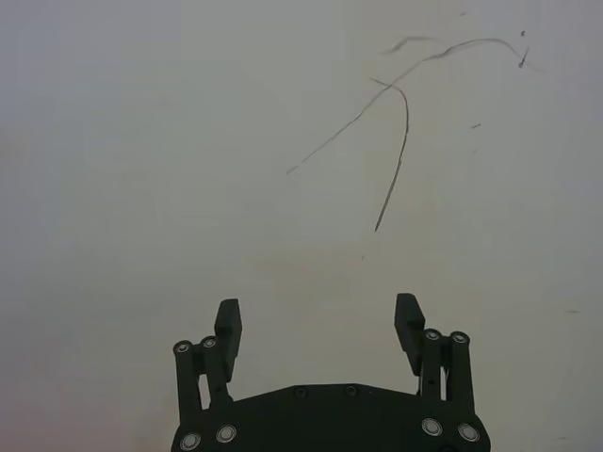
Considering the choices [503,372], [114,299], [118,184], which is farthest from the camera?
[503,372]

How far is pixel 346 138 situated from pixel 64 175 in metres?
0.194

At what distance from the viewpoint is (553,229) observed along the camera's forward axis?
0.290 meters

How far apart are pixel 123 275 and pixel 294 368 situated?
0.548 ft

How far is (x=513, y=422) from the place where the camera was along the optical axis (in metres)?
0.383

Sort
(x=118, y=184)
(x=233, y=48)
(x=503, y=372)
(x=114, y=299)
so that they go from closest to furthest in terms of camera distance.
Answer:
1. (x=233, y=48)
2. (x=118, y=184)
3. (x=114, y=299)
4. (x=503, y=372)

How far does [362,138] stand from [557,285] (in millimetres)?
215

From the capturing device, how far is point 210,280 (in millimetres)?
290

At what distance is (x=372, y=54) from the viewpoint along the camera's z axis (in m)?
0.236

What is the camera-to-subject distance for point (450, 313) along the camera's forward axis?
32.1 cm

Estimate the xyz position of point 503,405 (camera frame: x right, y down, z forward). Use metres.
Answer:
(0.203, 0.183, 0.372)

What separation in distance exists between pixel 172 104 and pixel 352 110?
11.9 centimetres

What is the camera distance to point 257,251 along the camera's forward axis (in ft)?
0.932

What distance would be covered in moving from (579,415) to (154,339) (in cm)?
43.3

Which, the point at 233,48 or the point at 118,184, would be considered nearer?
the point at 233,48

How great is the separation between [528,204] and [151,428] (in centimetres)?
38.0

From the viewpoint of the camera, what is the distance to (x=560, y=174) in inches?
10.76

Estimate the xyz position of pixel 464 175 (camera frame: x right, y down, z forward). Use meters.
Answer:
(0.118, -0.037, 0.270)

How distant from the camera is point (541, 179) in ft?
0.899

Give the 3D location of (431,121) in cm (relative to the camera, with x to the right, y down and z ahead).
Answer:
(8.8, -7.2, 25.4)

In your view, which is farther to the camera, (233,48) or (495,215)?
(495,215)

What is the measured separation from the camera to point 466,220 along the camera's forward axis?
0.931ft

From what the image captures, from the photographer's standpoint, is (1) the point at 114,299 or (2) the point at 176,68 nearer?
(2) the point at 176,68
